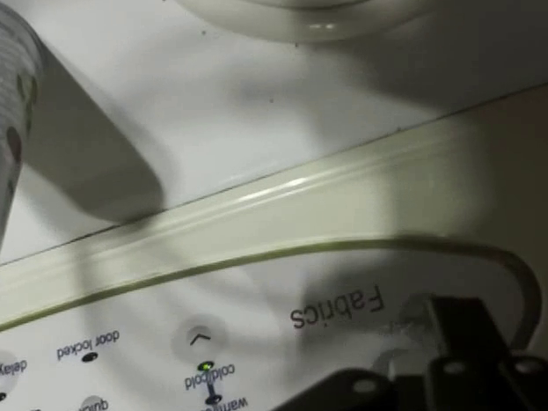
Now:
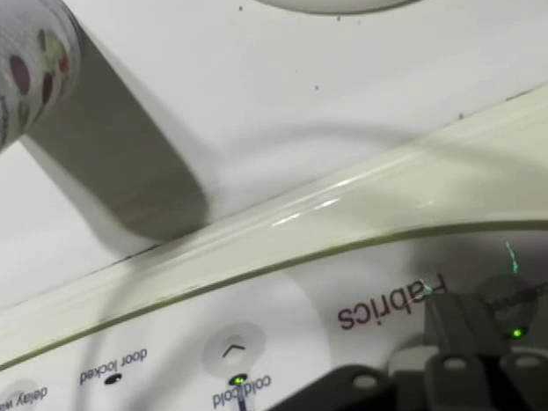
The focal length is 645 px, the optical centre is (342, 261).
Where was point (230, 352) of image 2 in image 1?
[196, 341]
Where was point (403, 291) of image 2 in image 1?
[345, 298]
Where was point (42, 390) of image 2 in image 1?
[21, 363]
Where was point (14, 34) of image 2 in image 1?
[4, 103]
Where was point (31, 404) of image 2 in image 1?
[12, 375]
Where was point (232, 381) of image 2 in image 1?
[201, 367]
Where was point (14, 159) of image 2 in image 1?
out of view
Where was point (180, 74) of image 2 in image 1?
[142, 86]
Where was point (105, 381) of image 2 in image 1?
[83, 358]
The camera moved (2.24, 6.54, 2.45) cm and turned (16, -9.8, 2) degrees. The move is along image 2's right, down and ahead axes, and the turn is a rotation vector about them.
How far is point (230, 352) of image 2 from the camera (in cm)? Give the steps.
Same point in image 1: (196, 341)
Lens distortion: small
Corrected for the turn = (196, 341) rotated by (-16, 9.8, -2) degrees = (309, 535)
Disparity in y = 535 − 352 = 183 px
Pixels from centre = 535 − 261 = 274 px
Depth = (focal length × move down − pixels from centre × move ahead) / disparity = (645 × 6.54 − 274 × 2.45) / 183 = (4218.3 − 671.3) / 183 = 3547 / 183 = 19.4 cm
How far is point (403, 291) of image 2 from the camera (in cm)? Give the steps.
Same point in image 1: (345, 298)
Lens distortion: small
Corrected for the turn = (345, 298) rotated by (-16, 9.8, -2) degrees = (465, 487)
Disparity in y = 487 − 291 = 196 px
Pixels from centre = 487 − 261 = 226 px
Depth = (focal length × move down − pixels from centre × move ahead) / disparity = (645 × 6.54 − 226 × 2.45) / 196 = (4218.3 − 553.7) / 196 = 3664.6 / 196 = 18.7 cm
